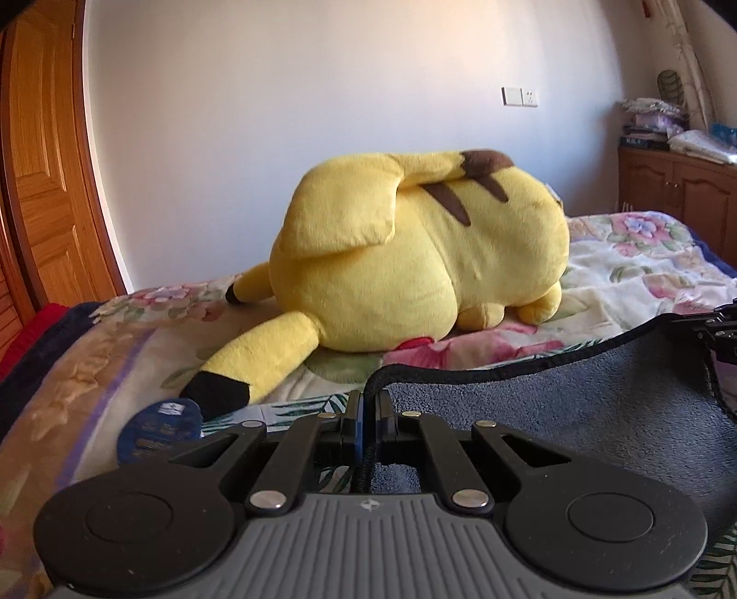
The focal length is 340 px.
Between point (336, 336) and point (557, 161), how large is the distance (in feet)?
4.687

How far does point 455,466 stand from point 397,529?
0.081 ft

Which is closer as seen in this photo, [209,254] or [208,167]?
[208,167]

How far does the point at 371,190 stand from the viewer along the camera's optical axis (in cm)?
32.1

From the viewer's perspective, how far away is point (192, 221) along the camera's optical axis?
125.4 cm

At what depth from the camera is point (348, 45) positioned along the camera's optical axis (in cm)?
99.0

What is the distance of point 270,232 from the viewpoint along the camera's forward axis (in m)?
1.317

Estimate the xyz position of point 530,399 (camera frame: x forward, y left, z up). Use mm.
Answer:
(184, -94, -47)

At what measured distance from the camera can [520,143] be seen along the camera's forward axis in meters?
1.204

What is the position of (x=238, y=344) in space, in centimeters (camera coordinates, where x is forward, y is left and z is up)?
(30.2, 12.4, -2.4)

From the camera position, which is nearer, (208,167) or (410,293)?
(410,293)

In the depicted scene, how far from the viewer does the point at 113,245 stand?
1.199 meters

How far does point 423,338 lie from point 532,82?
1389 mm

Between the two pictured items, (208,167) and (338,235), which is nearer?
(338,235)

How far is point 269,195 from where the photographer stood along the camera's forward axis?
1244mm

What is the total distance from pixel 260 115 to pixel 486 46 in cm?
95.2

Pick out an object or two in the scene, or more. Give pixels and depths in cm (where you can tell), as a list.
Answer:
- floral bedspread [636, 267]: 48.1 cm
- small blue packet [161, 429]: 18.0 cm
- wooden cabinet [682, 193]
- grey-blue towel [576, 410]: 17.7 cm
- wooden door [42, 184]
- big yellow plush toy [415, 262]: 34.4 cm

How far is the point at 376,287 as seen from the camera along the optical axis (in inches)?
13.20
